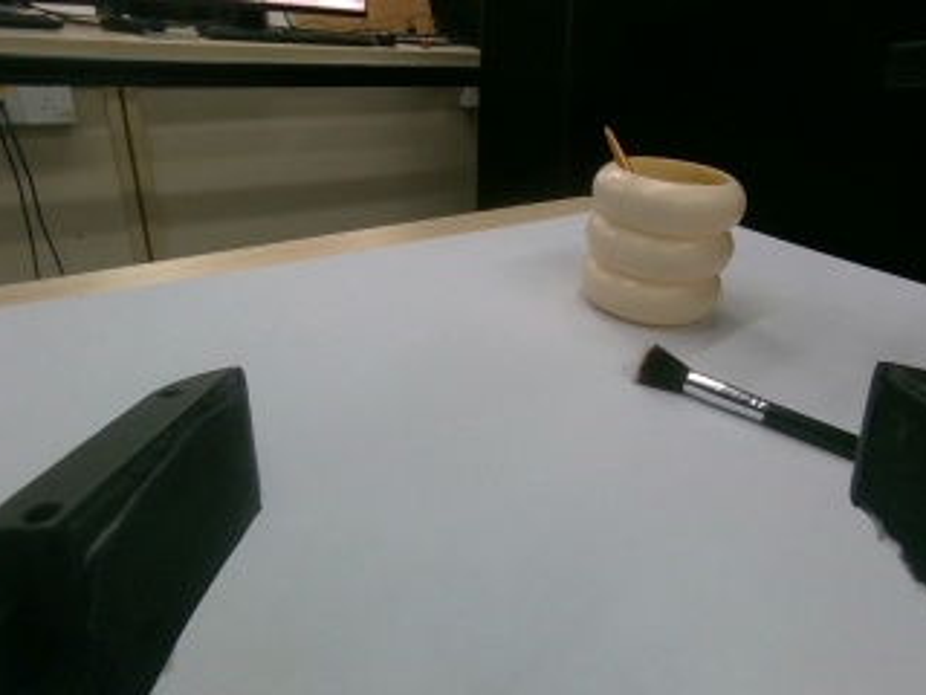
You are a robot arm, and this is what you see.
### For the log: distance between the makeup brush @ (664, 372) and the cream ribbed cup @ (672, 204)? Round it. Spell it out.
eleven centimetres

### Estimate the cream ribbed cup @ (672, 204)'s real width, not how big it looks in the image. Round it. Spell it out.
ten centimetres

